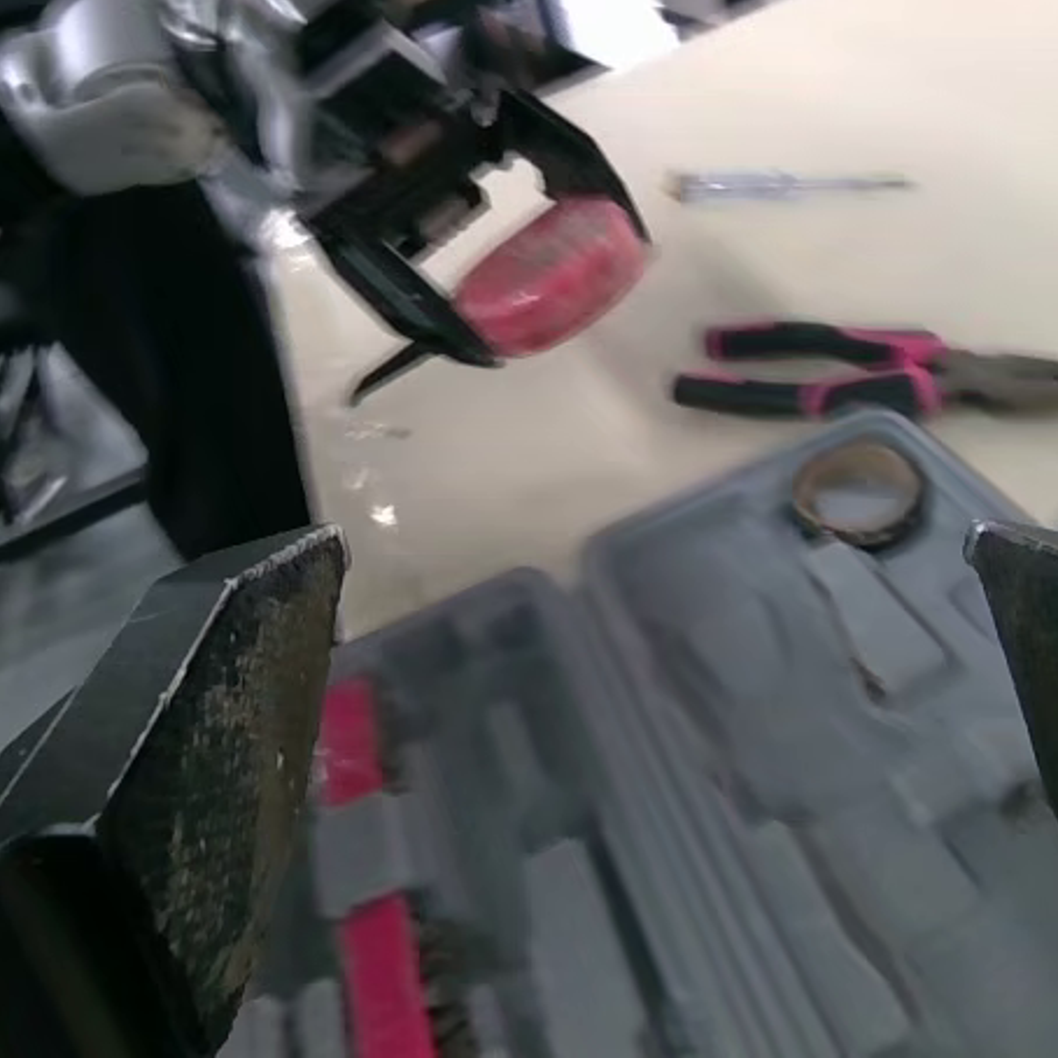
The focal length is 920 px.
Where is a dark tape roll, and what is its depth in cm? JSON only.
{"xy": [865, 462], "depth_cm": 29.6}
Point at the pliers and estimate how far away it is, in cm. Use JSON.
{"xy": [912, 376], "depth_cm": 31.7}
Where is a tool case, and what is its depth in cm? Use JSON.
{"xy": [704, 802], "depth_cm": 22.1}
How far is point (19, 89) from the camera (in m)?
0.319
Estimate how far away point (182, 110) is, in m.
0.330
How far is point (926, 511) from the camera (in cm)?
27.5
